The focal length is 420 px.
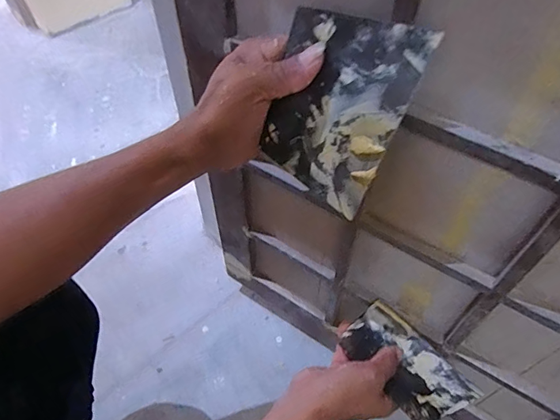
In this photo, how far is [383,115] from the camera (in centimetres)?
29.2

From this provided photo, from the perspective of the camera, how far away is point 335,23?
0.284 m

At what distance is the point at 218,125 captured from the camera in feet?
0.994

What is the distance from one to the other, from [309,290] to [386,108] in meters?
0.368

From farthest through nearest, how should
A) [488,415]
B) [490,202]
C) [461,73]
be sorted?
[488,415] → [490,202] → [461,73]

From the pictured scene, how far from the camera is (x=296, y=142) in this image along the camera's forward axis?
33.6 centimetres

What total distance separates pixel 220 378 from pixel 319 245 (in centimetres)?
30.6

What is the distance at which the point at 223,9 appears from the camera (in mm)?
346

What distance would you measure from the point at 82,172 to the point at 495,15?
29.5 cm

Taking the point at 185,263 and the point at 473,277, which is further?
the point at 185,263

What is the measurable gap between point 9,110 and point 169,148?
0.939 m

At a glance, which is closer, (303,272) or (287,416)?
(287,416)

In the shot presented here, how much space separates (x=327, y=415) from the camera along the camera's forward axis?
0.373 metres

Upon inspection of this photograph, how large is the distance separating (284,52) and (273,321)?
1.716 feet

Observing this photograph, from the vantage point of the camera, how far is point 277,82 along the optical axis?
0.292 meters

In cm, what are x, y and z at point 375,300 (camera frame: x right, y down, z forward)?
(11.7, 11.0, 50.6)

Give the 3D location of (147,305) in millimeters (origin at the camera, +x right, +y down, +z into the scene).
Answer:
(-234, 169, 743)

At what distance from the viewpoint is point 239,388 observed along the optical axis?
658 mm

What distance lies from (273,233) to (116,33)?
0.987 meters

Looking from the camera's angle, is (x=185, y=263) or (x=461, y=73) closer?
(x=461, y=73)

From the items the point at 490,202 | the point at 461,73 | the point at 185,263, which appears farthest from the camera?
the point at 185,263

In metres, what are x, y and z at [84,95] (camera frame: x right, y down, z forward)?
(-0.495, -0.290, 1.083)

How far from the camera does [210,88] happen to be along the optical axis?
306mm
